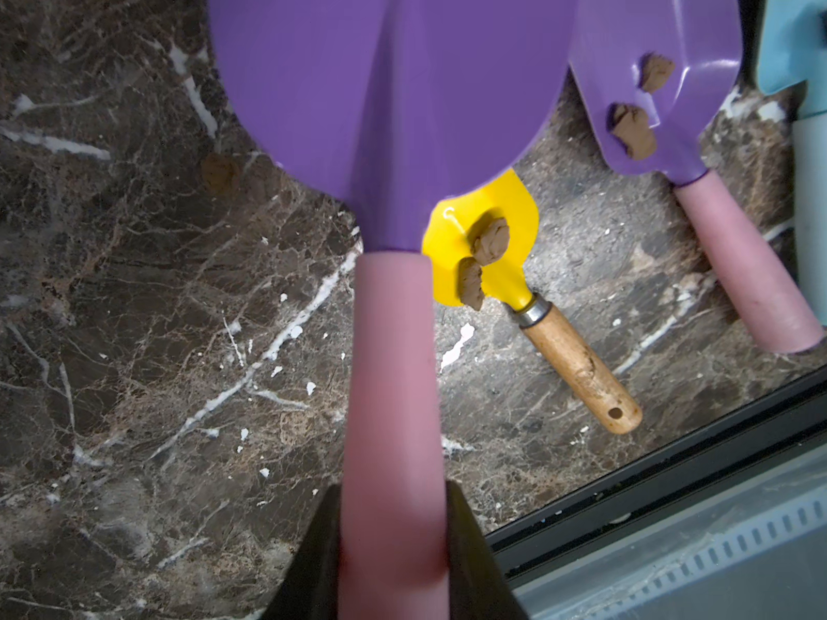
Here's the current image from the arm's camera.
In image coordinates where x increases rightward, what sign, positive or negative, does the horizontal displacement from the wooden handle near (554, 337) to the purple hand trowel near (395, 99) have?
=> negative
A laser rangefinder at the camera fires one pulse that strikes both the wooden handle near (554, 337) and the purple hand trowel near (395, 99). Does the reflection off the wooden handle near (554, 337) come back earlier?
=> no
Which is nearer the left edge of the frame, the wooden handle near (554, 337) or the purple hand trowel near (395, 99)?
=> the purple hand trowel
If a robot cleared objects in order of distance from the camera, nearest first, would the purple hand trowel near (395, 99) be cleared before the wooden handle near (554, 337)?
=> yes
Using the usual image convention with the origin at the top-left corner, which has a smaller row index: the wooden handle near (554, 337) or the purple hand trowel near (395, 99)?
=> the purple hand trowel
